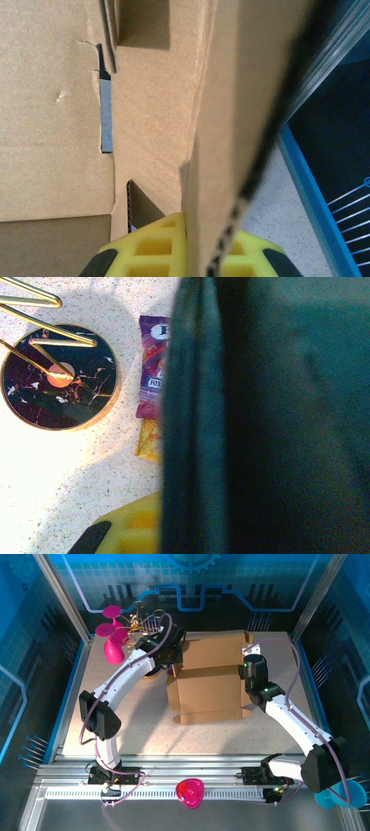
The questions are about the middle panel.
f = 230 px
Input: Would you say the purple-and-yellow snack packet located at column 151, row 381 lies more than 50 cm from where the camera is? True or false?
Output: false
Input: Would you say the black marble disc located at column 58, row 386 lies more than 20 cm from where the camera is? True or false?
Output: true
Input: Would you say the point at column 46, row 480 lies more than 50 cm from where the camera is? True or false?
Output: false
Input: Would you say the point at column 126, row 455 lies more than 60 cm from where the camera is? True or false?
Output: false
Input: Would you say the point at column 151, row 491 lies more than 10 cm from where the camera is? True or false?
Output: true
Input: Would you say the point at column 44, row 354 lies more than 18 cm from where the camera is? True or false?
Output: true
